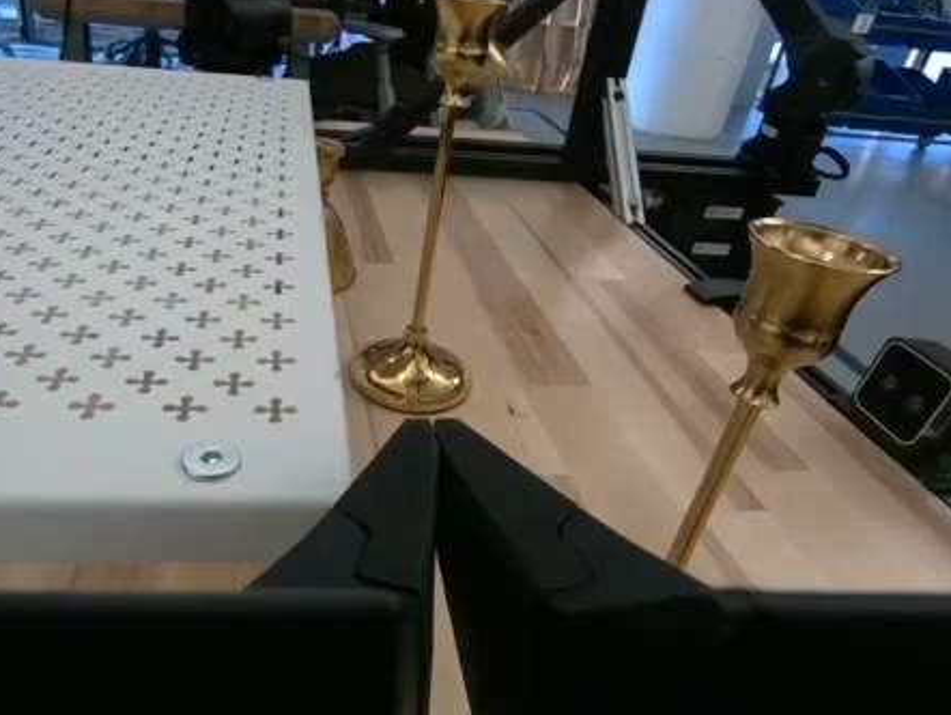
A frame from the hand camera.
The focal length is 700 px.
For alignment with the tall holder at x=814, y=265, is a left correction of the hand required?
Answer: no
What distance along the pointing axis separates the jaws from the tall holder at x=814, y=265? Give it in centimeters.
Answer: About 6 cm.
